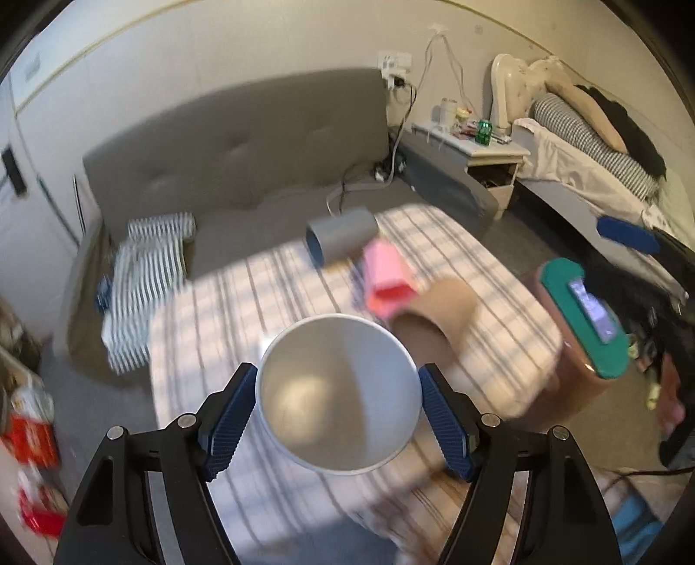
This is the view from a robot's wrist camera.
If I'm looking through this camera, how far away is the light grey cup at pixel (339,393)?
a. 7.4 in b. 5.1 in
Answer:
b. 5.1 in
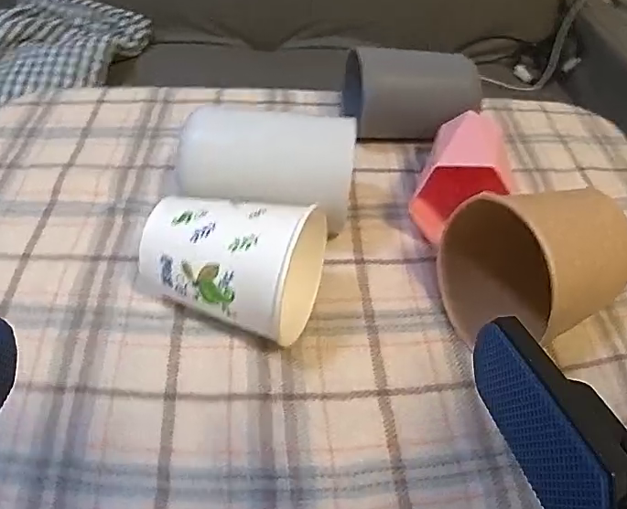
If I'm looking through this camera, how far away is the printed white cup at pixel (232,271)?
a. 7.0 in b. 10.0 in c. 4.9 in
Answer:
b. 10.0 in
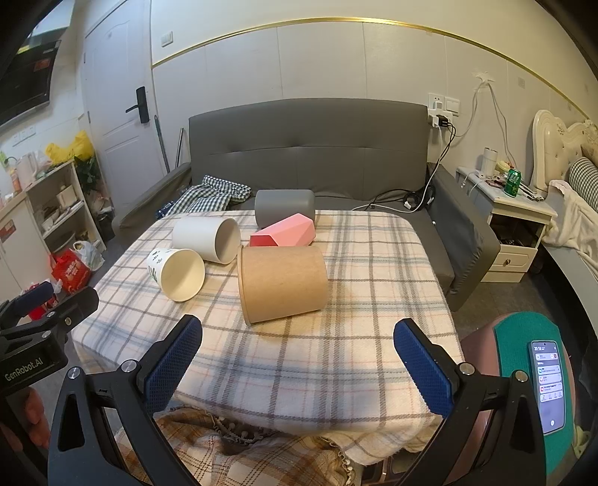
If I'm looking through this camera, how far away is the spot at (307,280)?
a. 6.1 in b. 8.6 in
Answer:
b. 8.6 in
